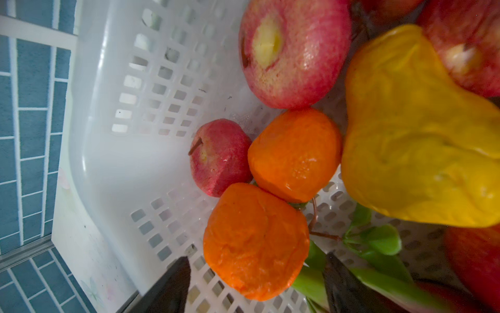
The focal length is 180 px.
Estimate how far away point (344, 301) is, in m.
0.073
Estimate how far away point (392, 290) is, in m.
0.093
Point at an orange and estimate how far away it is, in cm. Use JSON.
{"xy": [256, 237], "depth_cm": 9.0}
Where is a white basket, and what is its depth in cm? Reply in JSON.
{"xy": [158, 79], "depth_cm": 10.2}
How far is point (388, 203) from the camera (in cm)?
7.5
